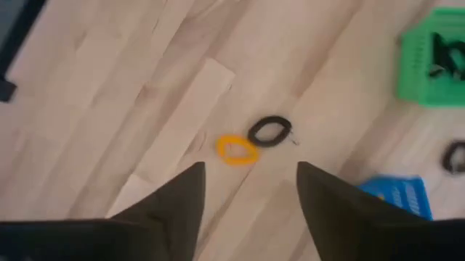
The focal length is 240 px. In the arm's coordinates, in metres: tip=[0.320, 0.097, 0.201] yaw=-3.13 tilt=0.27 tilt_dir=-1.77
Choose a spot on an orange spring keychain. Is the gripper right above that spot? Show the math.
Orange spring keychain: pixel (236, 149)
Going straight down, the gripper lands at: (229, 130)
Gap right in the picture ≈ 0.011 m
Gap up in the picture ≈ -0.027 m
Picture right, in the arm's axes = (cos(yaw), sin(yaw)) = (cos(-3.13), sin(-3.13)) = (-1.000, -0.012)
Picture up, in the arm's axes = (-sin(yaw), cos(yaw)) = (0.012, -1.000)
Move = gap right · picture right + gap up · picture up = 0.011 · (-1.000, -0.012) + (-0.027) · (0.012, -1.000) = (-0.011, 0.027) m
Target = tip + move = (0.320, 0.097) + (-0.011, 0.027) = (0.309, 0.124) m
Length of the move = √((-0.011)² + 0.027²) = 0.029 m
Lined up (within 0.02 m)? 0.029 ≥ 0.02, so no
